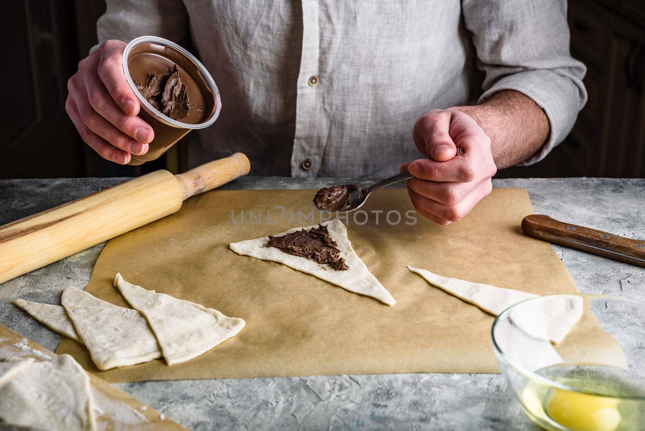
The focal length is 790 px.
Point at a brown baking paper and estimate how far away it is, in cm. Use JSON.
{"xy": [321, 305], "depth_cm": 62.6}
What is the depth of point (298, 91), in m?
0.83
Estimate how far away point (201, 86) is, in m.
0.68
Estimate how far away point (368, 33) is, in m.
0.82
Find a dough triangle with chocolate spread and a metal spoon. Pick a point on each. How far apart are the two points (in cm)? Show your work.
Dough triangle with chocolate spread: at (319, 257), depth ≈ 68.6 cm
Metal spoon: at (366, 192), depth ≈ 74.2 cm
Offset in the image plane ≈ 7.2 cm
Depth offset = 74.2 − 68.6 = 5.6 cm
Total distance = √(offset in the image plane² + depth offset²) = √(7.2² + 5.6²) = 9.1 cm
